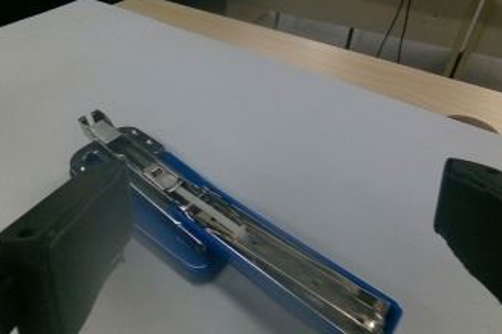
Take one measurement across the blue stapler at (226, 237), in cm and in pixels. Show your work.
Physical span ≈ 4.7 cm
Opposite edges: (197, 282), (246, 208)
Span in pixels = sqrt((246 - 197)^2 + (282 - 208)^2) = 89 px
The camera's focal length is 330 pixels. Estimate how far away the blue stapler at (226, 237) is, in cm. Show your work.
Depth = focal length * physical span / span in pixels = 330 * 4.7 / 89 = 17.4 cm
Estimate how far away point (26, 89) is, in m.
0.322
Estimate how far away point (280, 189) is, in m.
0.218
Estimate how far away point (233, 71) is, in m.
0.332
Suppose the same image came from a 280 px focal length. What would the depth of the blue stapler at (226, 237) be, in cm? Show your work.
Depth = focal length * physical span / span in pixels = 280 * 4.7 / 89 = 14.8 cm
